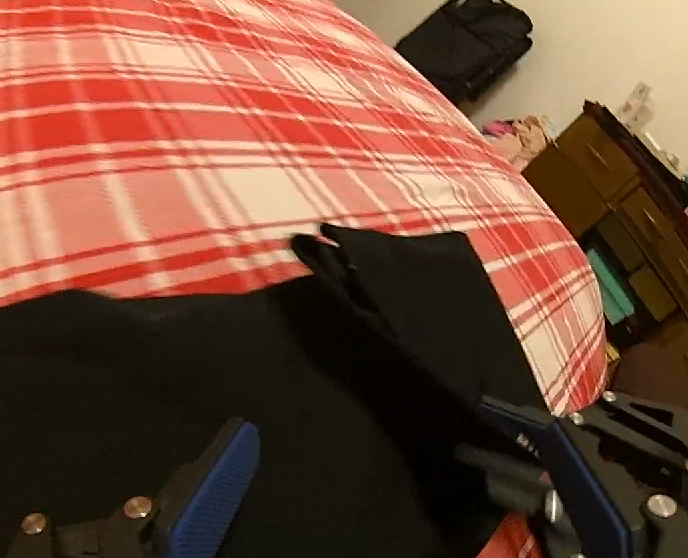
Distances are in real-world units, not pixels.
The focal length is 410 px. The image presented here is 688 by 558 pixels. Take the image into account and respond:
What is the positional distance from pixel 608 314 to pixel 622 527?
1.576 m

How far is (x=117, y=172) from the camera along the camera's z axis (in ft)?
0.560

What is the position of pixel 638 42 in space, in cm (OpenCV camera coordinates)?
(128.4, -114.6, 127.5)

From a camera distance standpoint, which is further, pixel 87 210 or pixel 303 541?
pixel 87 210

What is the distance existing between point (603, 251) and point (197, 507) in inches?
64.71

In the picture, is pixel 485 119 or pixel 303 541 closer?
pixel 303 541

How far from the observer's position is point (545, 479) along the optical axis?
4.83 inches

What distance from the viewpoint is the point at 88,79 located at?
0.198 meters

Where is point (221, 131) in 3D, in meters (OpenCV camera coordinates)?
(-0.077, -0.091, 0.234)

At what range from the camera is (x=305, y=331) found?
16.6 cm

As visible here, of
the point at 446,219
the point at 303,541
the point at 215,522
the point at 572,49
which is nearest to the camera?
the point at 215,522

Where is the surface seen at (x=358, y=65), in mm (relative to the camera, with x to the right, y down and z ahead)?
(11, -272, 468)

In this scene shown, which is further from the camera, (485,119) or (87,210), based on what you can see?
(485,119)

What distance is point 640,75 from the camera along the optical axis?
1317 mm

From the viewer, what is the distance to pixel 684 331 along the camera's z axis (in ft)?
3.474

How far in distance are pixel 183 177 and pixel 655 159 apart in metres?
1.539

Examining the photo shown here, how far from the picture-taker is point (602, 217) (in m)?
1.215

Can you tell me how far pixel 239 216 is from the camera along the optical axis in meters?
0.198

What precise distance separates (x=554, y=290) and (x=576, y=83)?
5.749 feet

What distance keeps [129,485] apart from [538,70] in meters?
2.146

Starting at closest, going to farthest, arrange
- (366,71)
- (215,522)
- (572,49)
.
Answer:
(215,522)
(366,71)
(572,49)

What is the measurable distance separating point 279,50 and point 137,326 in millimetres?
355

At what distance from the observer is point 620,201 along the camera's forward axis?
3.764 feet
